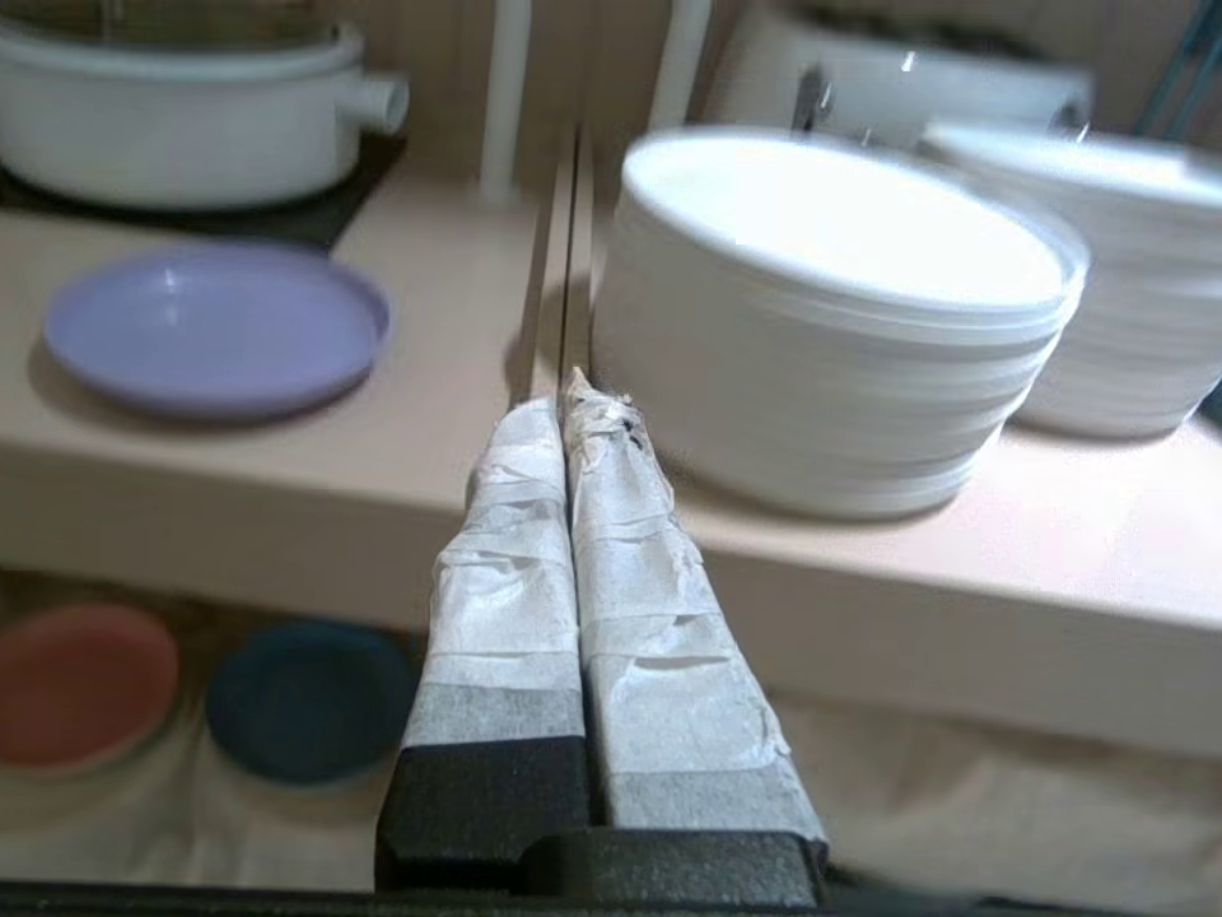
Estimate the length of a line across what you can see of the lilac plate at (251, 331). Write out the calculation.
Actual span ~ 18.9 cm
Edges: (43, 331), (388, 331)
Span in pixels = 388 - 43 = 345 px
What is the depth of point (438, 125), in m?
0.879
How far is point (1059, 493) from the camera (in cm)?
46.5
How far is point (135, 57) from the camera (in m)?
0.563
